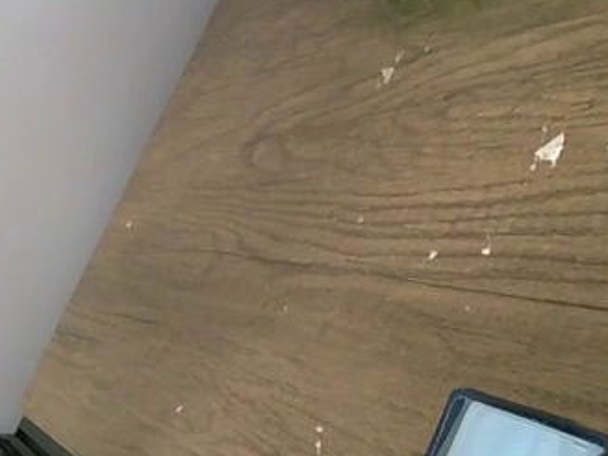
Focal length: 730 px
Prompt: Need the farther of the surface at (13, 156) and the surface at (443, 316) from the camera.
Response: The surface at (13, 156).

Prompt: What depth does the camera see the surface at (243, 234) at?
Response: 534 mm.

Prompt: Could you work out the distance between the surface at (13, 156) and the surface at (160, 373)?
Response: 344 mm.

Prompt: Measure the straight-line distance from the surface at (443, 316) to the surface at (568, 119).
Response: 114 mm.

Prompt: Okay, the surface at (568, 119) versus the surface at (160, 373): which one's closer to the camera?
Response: The surface at (568, 119).

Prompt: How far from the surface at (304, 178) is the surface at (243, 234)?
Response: 64 mm.

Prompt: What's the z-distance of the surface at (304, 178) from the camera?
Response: 511 mm.

